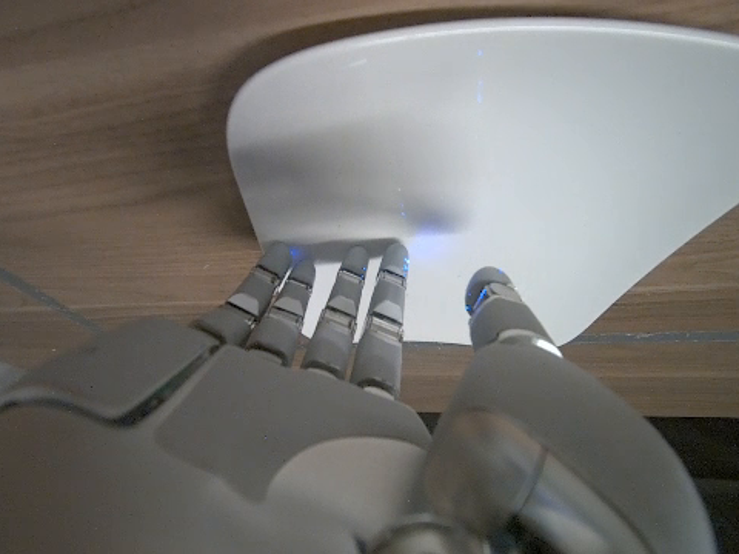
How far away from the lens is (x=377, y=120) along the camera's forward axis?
126 mm

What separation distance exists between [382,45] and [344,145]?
33mm

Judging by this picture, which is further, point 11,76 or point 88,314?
point 88,314

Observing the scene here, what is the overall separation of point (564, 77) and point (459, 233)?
0.220 feet

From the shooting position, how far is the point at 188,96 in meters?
0.138

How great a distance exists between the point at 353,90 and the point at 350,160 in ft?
0.086

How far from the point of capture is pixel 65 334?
0.346m

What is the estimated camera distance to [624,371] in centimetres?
36.9

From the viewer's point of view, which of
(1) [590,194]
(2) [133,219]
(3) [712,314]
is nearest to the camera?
(1) [590,194]

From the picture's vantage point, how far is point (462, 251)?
17.8 cm

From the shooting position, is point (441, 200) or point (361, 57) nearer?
point (361, 57)

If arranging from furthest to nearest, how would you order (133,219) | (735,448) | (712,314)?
(735,448), (712,314), (133,219)

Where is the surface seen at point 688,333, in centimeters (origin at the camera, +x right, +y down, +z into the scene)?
(25.9, 4.3, 29.6)

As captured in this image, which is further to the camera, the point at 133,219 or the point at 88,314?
the point at 88,314

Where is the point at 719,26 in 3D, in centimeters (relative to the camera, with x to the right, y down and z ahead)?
(11.0, -7.3, 11.9)

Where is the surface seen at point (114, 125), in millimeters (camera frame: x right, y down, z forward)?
(-115, -63, 149)

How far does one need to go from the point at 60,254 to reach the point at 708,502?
723mm

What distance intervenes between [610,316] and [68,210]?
0.377 m

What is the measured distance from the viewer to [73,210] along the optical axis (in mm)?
191

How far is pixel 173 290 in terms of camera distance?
0.860ft

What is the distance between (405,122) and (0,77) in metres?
0.164

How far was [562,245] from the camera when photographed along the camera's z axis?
18.2cm

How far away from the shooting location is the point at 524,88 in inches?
4.61
